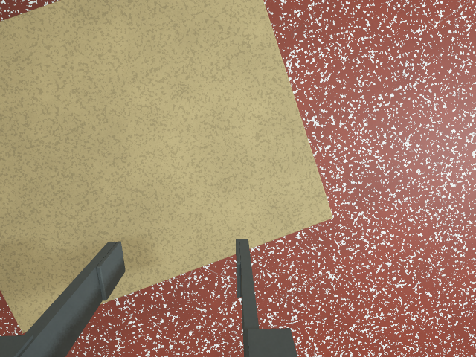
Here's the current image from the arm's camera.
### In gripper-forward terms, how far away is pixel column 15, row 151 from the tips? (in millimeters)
35 millimeters ahead.

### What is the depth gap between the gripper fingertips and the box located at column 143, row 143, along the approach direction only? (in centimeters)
Close to 3.9 centimeters.

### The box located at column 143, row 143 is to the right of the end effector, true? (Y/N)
N

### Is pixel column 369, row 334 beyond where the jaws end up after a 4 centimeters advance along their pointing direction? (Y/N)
Y

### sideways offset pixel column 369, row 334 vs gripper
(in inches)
About 6.6 inches right.

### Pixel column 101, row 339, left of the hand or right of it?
Left, no doubt.

